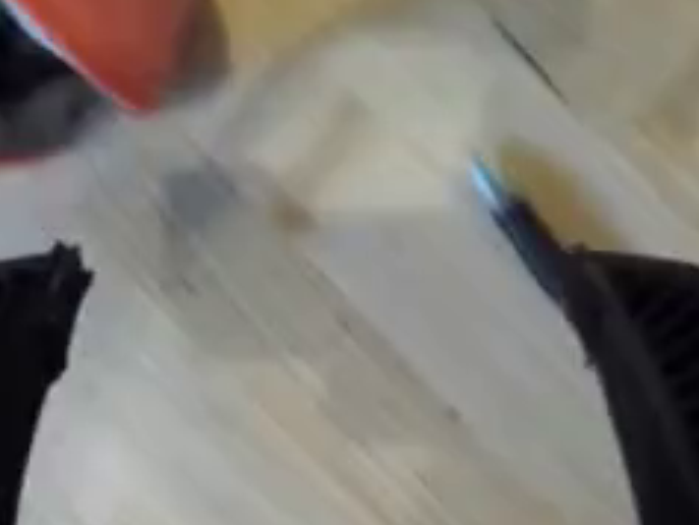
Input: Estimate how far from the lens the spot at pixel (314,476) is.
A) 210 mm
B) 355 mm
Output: B
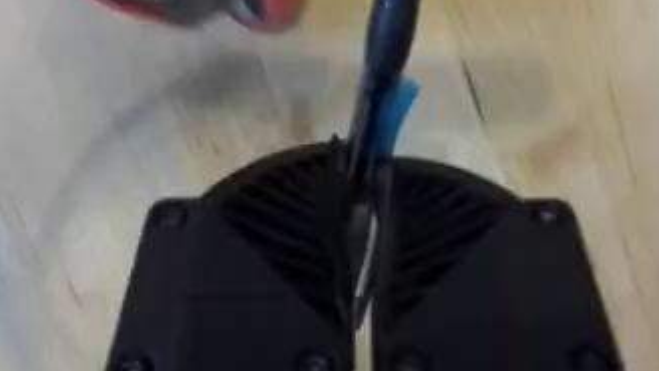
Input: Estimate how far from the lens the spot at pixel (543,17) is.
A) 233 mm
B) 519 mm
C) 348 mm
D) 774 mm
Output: C
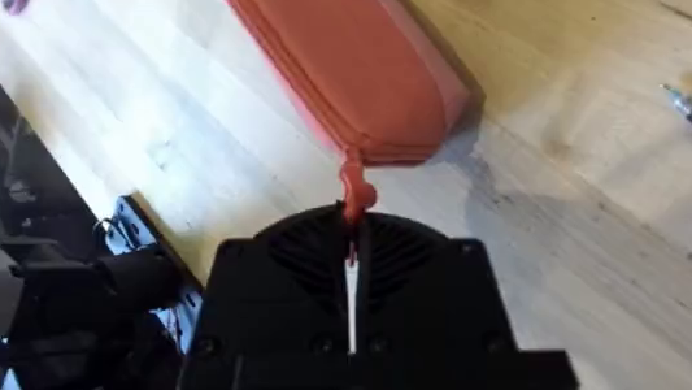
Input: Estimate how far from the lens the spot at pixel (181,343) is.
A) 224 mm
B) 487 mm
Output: B
